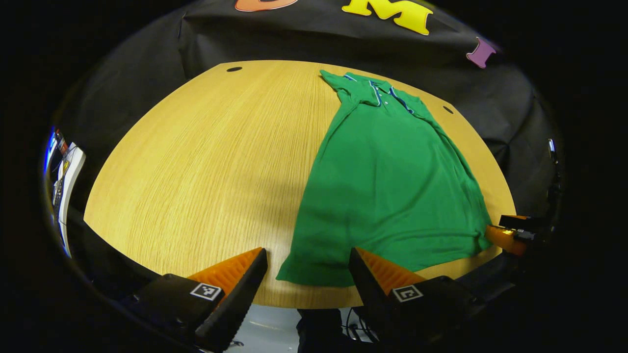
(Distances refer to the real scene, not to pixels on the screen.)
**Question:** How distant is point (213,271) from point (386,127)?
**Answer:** Close to 313 millimetres.

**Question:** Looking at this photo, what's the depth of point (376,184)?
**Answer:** Around 183 millimetres.

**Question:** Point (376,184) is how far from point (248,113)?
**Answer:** 229 millimetres or so.

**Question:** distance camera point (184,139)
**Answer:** I'd say 179 millimetres.

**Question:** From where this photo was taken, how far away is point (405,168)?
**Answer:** It's about 202 millimetres away.

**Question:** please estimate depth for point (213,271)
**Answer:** I'd estimate 72 millimetres.

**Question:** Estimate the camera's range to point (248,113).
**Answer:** 218 millimetres.

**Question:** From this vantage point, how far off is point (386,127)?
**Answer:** Close to 240 millimetres.

